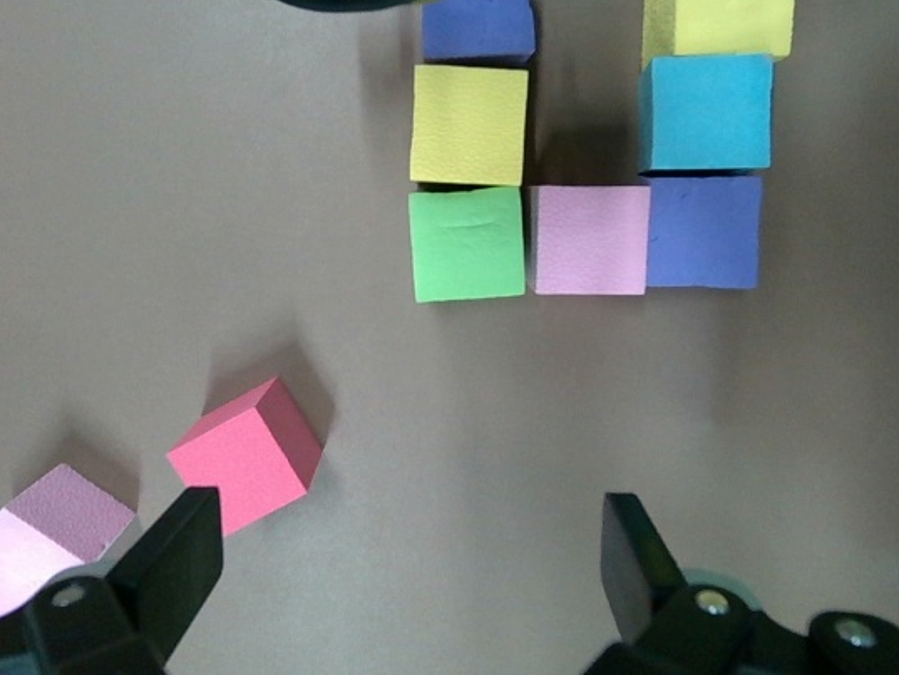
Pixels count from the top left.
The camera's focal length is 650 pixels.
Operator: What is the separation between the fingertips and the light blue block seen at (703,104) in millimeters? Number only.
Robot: 274
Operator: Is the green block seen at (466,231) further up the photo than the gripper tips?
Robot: yes
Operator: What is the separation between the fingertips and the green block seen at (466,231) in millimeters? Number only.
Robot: 207
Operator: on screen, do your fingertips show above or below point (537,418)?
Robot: below
